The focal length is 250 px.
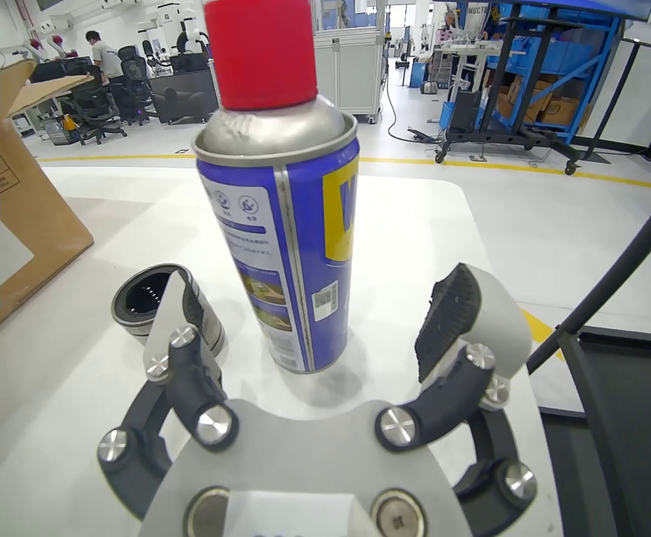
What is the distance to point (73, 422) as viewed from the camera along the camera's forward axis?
0.163 metres

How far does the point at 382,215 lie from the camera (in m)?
0.317

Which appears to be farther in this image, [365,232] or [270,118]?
[365,232]

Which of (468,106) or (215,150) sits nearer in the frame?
(215,150)

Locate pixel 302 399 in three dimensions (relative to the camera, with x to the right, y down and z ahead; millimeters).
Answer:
(-9, 99, 167)

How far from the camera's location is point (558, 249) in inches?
43.23

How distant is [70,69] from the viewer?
121.86 inches

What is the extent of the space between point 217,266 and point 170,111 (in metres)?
4.745

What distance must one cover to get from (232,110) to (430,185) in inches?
14.17

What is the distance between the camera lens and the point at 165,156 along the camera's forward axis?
262.2 cm

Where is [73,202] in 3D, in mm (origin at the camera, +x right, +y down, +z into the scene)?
(-442, -104, 425)

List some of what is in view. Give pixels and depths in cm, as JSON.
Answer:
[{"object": "red cap", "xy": [263, 54], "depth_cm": 6.9}, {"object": "short metal cylinder", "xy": [148, 300], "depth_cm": 17.5}]

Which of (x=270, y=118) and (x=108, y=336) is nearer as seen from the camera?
(x=270, y=118)

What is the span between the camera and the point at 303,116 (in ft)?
0.262

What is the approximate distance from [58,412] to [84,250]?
0.223 metres

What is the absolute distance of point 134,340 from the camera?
21.1 cm

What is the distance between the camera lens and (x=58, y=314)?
0.783 ft
